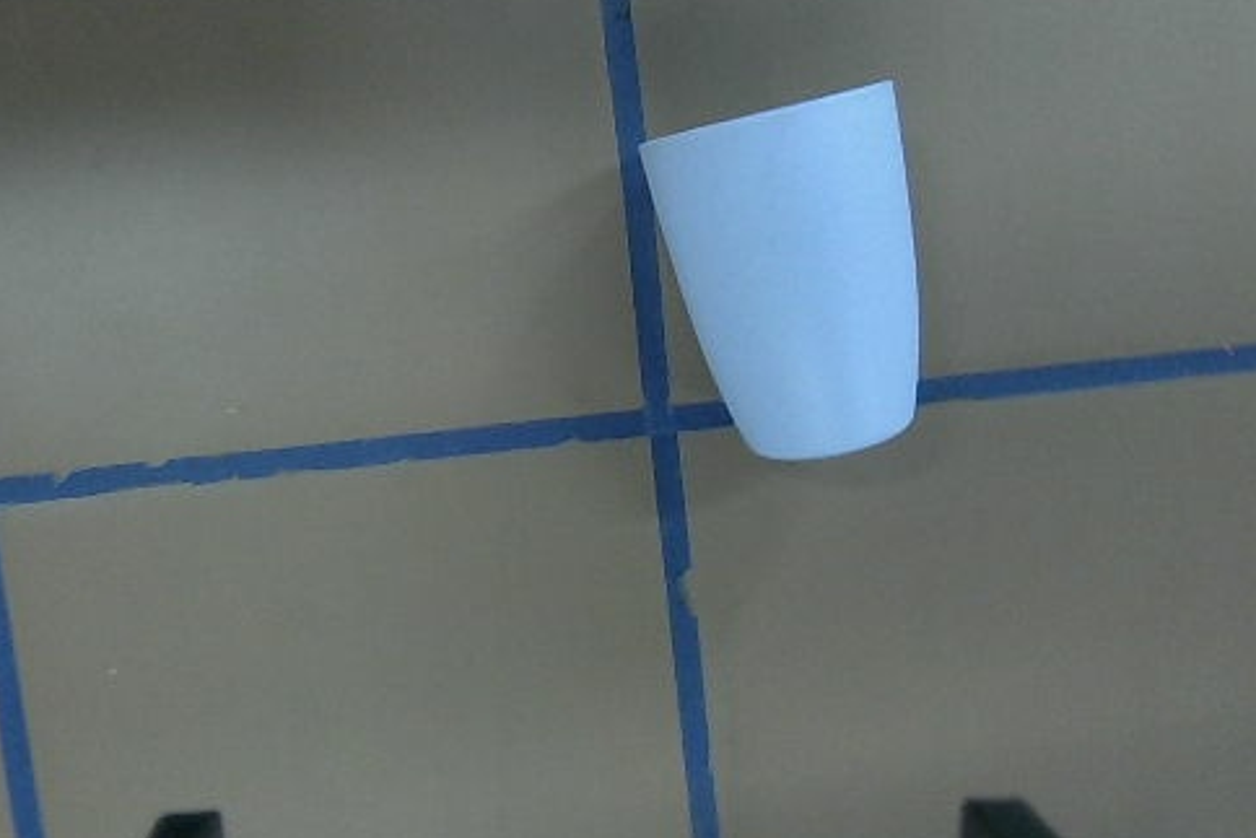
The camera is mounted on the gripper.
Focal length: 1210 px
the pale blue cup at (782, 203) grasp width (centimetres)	6.7
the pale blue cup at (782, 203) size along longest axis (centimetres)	10.5
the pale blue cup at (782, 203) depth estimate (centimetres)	34.4
